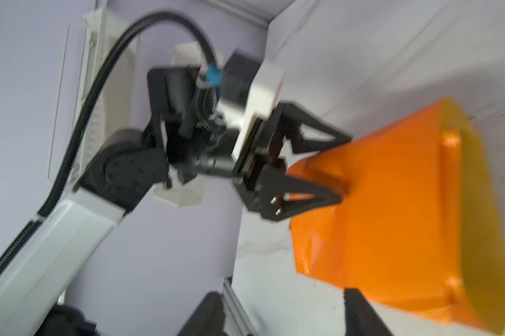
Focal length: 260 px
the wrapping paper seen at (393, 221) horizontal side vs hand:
Right
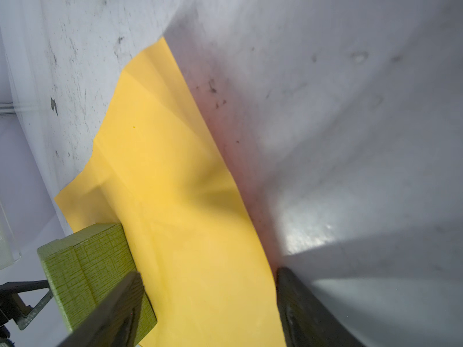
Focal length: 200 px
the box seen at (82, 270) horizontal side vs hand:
Left
